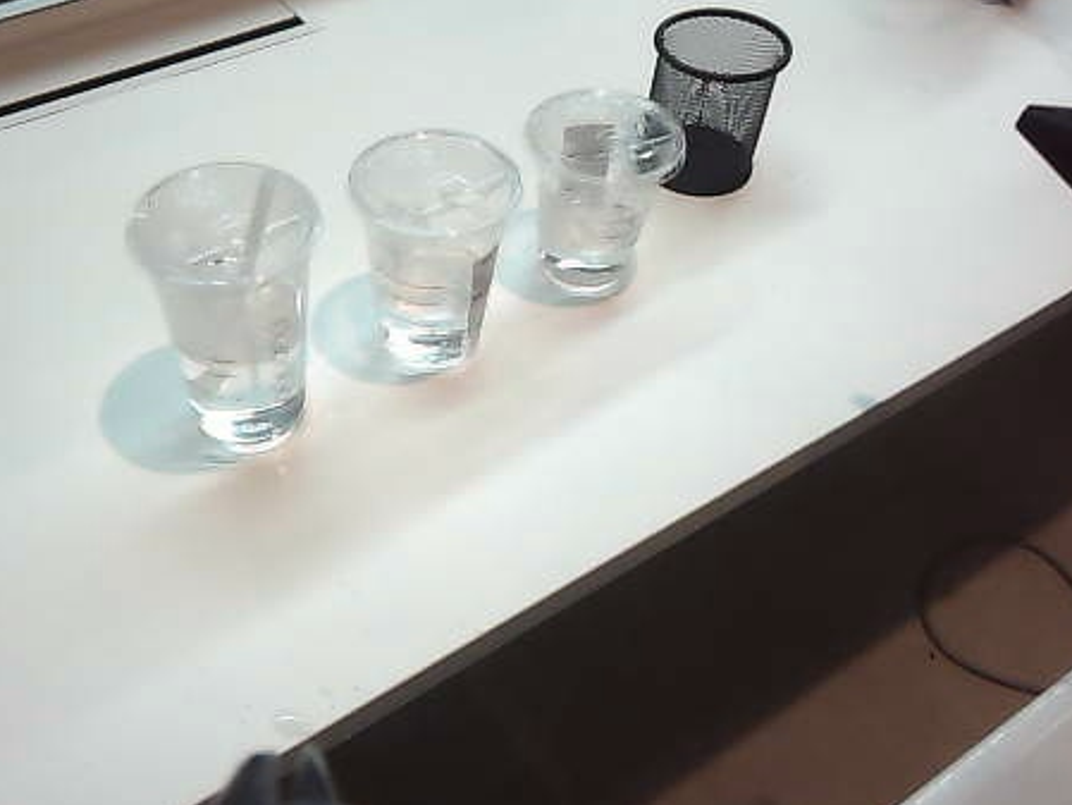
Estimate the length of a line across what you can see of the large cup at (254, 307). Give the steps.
Real span ≈ 15.6 cm
Edge pixels: (200, 166), (298, 420)
Span in pixels = √((298 − 200)² + (420 − 166)²) = 272 px
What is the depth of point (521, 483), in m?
0.611
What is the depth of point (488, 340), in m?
0.687
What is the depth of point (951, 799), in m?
0.491
